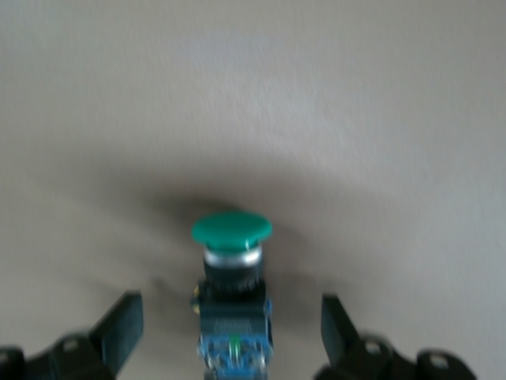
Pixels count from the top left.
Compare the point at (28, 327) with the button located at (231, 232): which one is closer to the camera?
The button located at (231, 232).

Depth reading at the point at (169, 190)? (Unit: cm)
16.8 centimeters.

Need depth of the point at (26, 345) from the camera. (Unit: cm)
17.9 centimeters.

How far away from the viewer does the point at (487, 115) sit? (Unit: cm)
16.1 centimeters.

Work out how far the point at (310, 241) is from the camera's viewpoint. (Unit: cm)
17.0 centimeters.

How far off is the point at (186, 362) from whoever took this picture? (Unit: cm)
18.0 centimeters.

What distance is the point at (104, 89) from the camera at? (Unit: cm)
16.2 centimeters.

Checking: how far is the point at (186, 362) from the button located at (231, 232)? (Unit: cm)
9.8 centimeters.

